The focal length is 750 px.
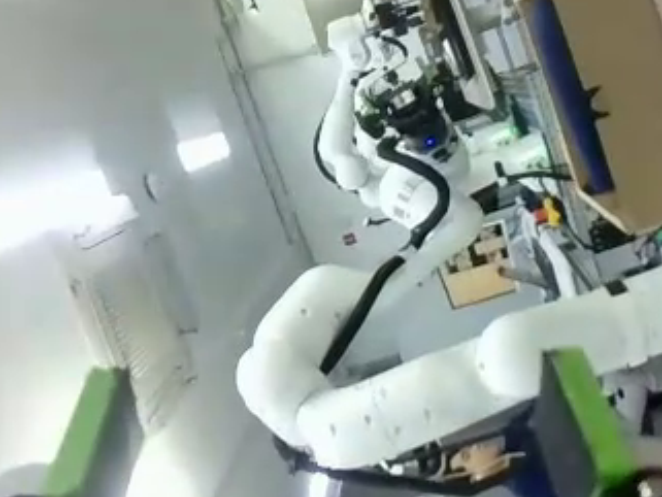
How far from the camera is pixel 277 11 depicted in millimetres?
5313

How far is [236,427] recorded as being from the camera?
3708mm

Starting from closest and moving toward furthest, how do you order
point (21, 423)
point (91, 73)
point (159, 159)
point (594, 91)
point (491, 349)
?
point (594, 91)
point (491, 349)
point (21, 423)
point (91, 73)
point (159, 159)

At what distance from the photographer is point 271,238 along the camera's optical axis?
510.6 centimetres

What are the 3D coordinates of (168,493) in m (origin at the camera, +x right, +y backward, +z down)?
(-0.659, -2.907, 1.023)

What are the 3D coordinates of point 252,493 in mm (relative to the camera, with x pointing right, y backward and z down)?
(-387, -3632, 1255)

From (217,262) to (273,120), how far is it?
171.7cm

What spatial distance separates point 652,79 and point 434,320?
4.22 m

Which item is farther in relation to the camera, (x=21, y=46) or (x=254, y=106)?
(x=254, y=106)

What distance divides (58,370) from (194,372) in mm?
1044

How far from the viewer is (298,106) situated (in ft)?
17.88

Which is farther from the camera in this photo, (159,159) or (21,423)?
(159,159)

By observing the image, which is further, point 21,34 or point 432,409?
point 21,34

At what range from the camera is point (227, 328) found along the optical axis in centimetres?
399.3

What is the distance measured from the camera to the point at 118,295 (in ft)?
10.02

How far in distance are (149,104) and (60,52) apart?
800 mm

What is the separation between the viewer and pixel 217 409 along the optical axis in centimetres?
357.8

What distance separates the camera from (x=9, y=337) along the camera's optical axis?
2.32m

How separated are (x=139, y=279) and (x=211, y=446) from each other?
2.847 ft

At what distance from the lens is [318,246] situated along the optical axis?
568.4 cm

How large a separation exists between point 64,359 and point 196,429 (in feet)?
3.04

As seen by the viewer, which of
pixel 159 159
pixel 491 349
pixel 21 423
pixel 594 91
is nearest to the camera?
pixel 594 91

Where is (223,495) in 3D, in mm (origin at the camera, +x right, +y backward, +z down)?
(-496, -3366, 1180)
